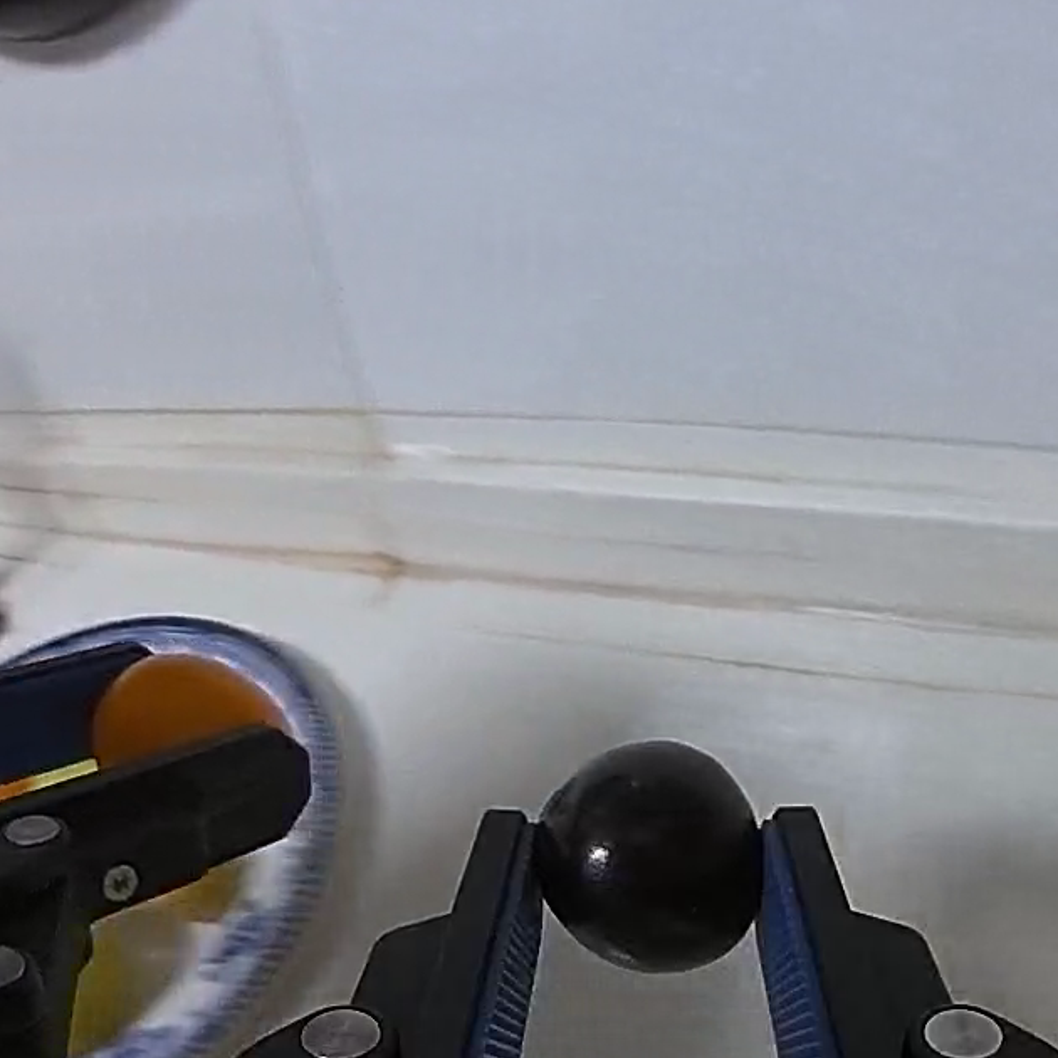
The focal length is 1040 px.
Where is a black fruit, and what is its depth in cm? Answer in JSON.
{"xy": [652, 855], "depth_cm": 10.9}
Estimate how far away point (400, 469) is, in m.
0.379
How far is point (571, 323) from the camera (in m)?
0.328
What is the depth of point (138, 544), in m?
0.446
